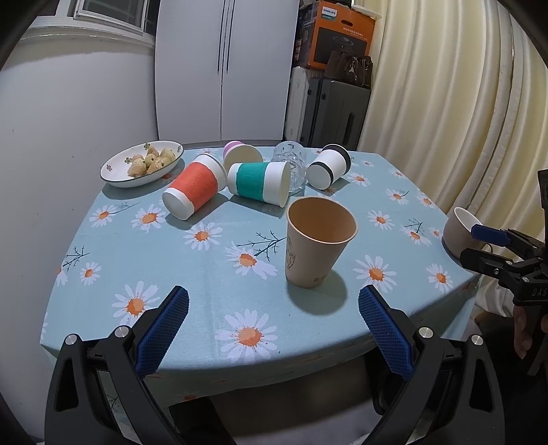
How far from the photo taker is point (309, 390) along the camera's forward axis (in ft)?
1.50

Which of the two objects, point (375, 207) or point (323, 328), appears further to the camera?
point (375, 207)

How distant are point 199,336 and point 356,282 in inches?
7.74

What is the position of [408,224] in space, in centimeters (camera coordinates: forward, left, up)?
(36.1, -26.8, -0.1)

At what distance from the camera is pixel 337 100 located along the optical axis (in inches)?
41.30

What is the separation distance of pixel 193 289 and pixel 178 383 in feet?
0.36

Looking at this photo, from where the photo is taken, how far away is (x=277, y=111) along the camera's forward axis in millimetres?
1503

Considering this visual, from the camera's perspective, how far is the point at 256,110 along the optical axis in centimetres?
146.6

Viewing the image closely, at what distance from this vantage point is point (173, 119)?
133.8cm

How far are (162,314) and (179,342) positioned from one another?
131mm

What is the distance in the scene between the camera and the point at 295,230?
0.19m

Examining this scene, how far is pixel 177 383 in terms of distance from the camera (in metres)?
0.16

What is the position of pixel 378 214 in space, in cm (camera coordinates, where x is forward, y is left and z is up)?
(37.1, -20.0, 1.6)

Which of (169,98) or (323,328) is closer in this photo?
(323,328)

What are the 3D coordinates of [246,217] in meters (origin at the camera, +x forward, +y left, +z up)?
(0.326, 0.042, 0.008)

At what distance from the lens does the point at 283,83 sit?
4.460 ft

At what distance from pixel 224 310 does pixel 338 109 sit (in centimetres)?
124.5

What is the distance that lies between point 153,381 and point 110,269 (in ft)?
0.51

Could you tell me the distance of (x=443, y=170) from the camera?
0.77m

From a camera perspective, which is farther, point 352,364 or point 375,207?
point 352,364

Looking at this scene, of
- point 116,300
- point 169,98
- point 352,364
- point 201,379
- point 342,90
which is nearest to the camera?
point 201,379

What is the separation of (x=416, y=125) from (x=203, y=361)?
4.221ft

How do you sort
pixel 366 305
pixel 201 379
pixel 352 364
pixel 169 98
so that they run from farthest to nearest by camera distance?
pixel 169 98 > pixel 352 364 > pixel 201 379 > pixel 366 305
